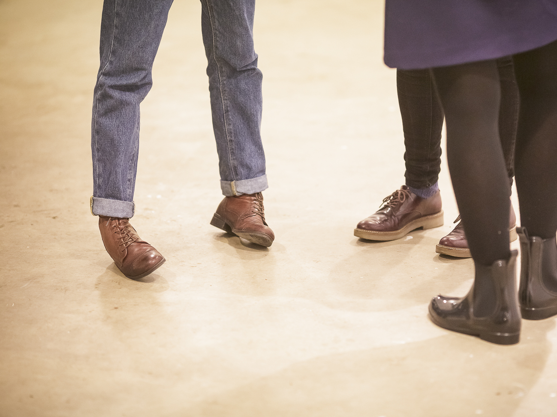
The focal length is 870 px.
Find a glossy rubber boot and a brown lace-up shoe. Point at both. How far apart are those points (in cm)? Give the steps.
Glossy rubber boot: at (496, 318), depth ≈ 207.6 cm
Brown lace-up shoe: at (401, 216), depth ≈ 273.7 cm
Gap in the image plane ≈ 29.3 cm
Depth gap = 273.7 - 207.6 = 66.1 cm
Straight-line distance = √(gap in the image plane² + depth gap²) = √(29.3² + 66.1²) = 72.3 cm
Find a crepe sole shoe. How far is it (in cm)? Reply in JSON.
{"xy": [404, 230], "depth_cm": 275.4}
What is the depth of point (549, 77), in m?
2.06
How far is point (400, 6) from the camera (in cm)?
197.3
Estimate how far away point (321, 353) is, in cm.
208.6
